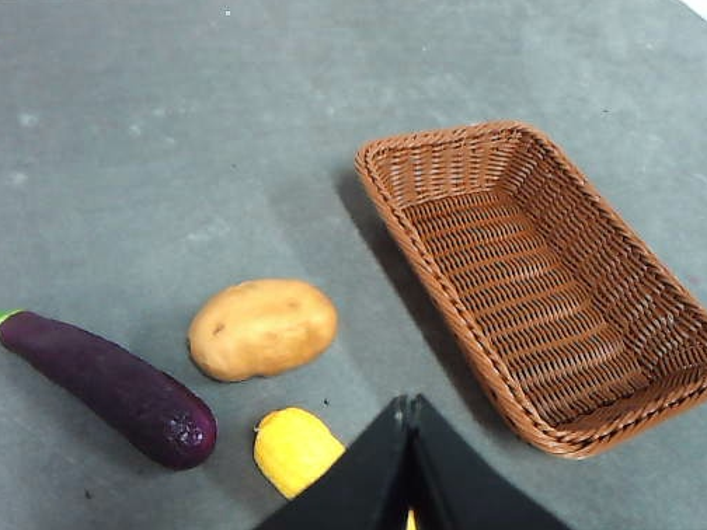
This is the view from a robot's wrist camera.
[request] Looking at this photo, what's the depth of the purple vegetable near 153,411?
[reply] I'd say 358 mm.
[request] Tell me how far into the scene the potato near 265,327 sits, measured from the camera.
[reply] About 396 mm from the camera.
[request] Camera-to-yellow corn cob near 296,447 range?
[reply] I'd estimate 363 mm.
[request] Does a 30 mm opening suffice to grasp the potato near 265,327 across its width?
[reply] No.
